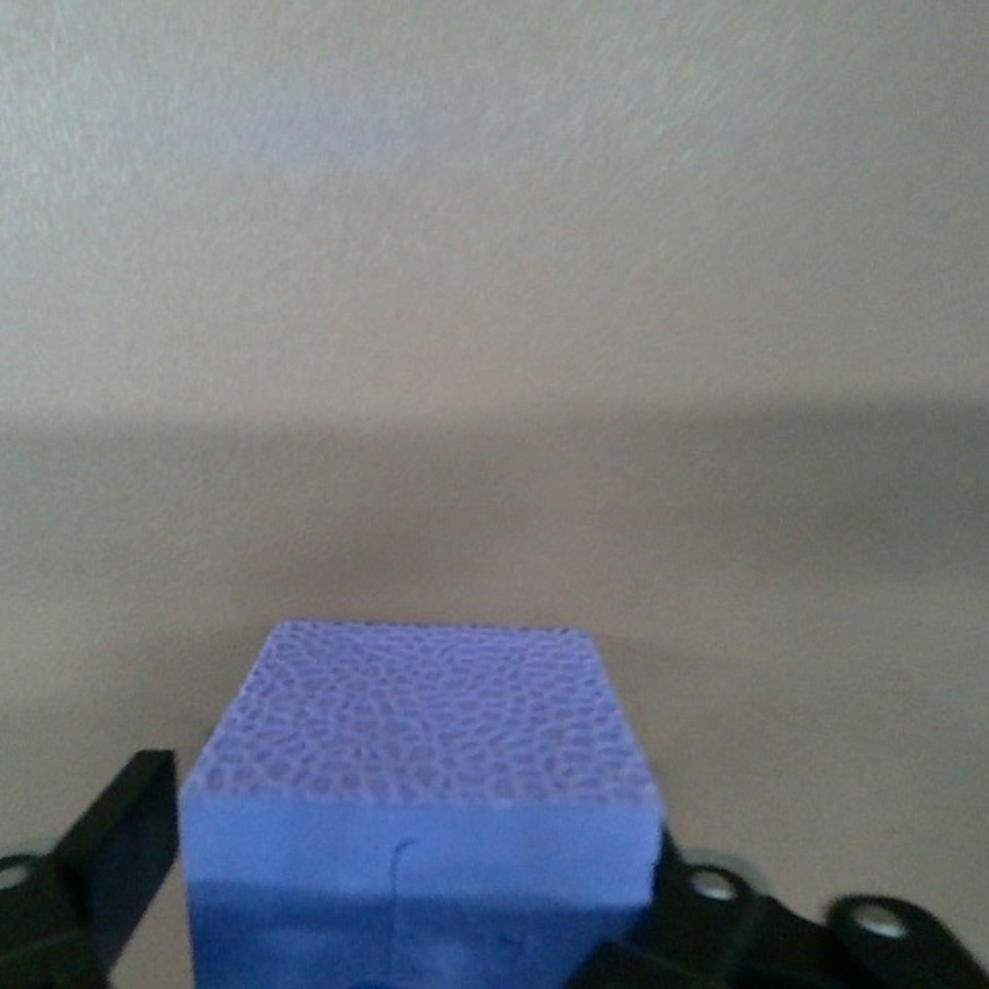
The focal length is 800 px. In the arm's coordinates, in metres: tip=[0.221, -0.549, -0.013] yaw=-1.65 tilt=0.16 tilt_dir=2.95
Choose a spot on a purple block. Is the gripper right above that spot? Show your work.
Purple block: pixel (423, 796)
Going straight down, the gripper lands at: (384, 805)
Offset right in the image ≈ 0.011 m
Offset up in the image ≈ 0.043 m
Image right, in the arm's axes = (cos(yaw), sin(yaw)) = (cos(-1.65), sin(-1.65)) = (-0.079, -0.997)
Image up, in the arm's axes = (-sin(yaw), cos(yaw)) = (0.997, -0.079)
Move = offset right * image right + offset up * image up = 0.011 * (-0.079, -0.997) + 0.043 * (0.997, -0.079) = (0.042, -0.014) m
Target = tip + move = (0.221, -0.549) + (0.042, -0.014) = (0.263, -0.563) m
Distance to move = sqrt(0.042^2 + (-0.014)^2) = 0.044 m
Lined up (within 0.02 m)? 0.044 >= 0.02, so no
